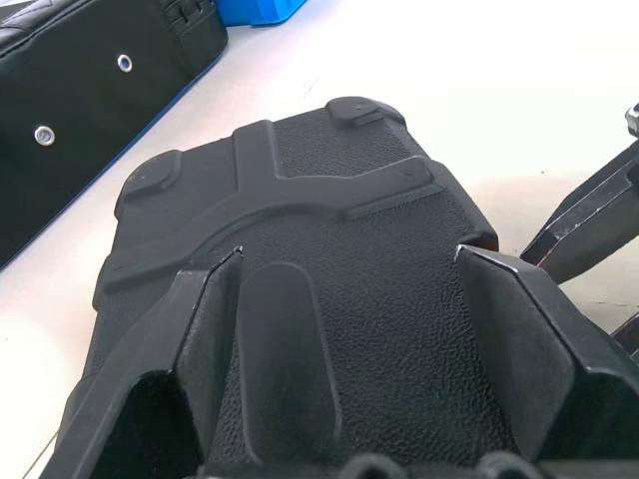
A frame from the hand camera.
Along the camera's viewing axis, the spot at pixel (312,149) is seventeen centimetres out.
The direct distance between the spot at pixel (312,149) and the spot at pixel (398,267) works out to seven centimetres.
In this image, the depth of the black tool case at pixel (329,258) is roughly twelve centimetres.
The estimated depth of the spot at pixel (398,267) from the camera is twelve centimetres.
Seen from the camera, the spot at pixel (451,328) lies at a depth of ten centimetres.
